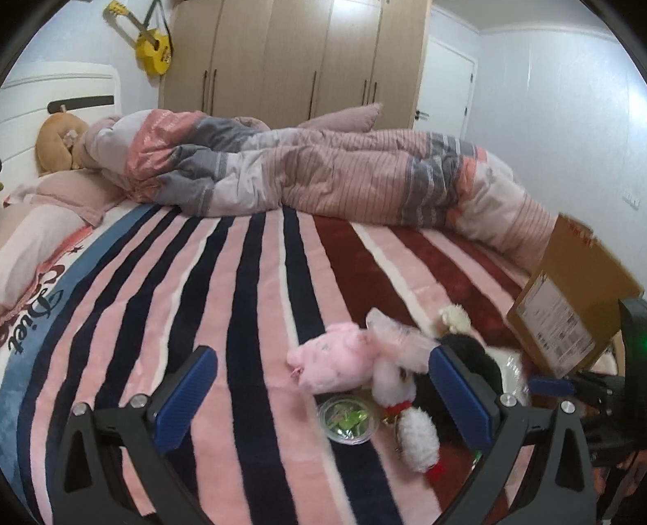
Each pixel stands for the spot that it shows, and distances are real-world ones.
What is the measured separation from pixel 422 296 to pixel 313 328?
0.160m

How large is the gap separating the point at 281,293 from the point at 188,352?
5.33 inches

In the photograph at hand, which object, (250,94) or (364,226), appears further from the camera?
(250,94)

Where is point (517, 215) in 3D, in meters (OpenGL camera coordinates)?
(0.395, 0.101, -0.395)

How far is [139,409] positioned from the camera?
0.176 ft

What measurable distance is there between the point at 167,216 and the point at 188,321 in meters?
0.348

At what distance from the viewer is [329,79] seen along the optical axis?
157.7 cm

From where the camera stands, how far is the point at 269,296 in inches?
11.76

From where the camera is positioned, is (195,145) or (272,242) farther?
(195,145)

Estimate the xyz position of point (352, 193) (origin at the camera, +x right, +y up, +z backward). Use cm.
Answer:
(6.1, 14.6, -51.3)

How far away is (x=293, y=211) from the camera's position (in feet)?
1.882

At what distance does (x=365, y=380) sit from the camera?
6.89 inches

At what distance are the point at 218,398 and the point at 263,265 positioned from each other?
208 millimetres

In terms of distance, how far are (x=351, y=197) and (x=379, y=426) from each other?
0.438 m

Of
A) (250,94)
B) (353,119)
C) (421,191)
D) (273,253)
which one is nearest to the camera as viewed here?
(273,253)

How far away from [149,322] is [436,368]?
0.283 m

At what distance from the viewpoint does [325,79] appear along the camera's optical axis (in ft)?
5.160

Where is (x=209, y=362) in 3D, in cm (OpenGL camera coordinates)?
(-5.0, -4.4, -9.6)

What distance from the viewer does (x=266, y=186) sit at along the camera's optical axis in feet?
1.750

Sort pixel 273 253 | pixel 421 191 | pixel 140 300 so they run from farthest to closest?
pixel 421 191 → pixel 273 253 → pixel 140 300

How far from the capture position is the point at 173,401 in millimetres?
65

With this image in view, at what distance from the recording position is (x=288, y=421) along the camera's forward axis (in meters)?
0.172

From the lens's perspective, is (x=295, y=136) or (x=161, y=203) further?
(x=295, y=136)
